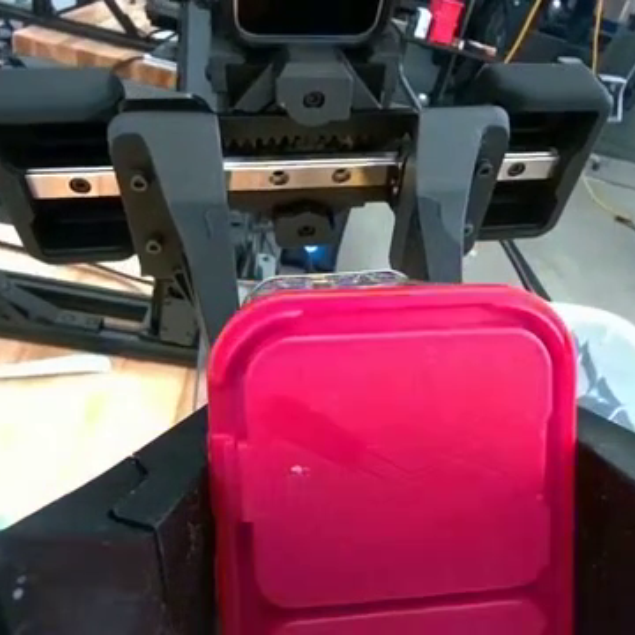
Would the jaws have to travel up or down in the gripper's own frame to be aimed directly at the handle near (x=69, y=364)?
down
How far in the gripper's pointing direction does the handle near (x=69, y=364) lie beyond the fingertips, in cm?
33.2 cm
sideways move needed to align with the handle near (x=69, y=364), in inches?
9.1 in left
